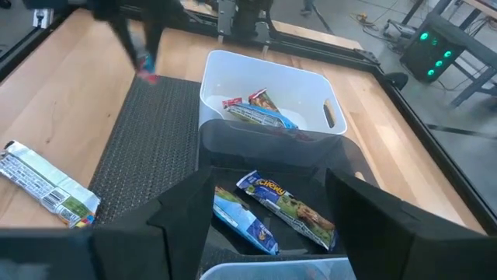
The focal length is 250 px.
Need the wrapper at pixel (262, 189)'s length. 5.0 inches, roughly.
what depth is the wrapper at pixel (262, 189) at 12.1 inches, roughly.
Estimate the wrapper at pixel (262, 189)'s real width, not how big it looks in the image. Approximately 1.1 inches.
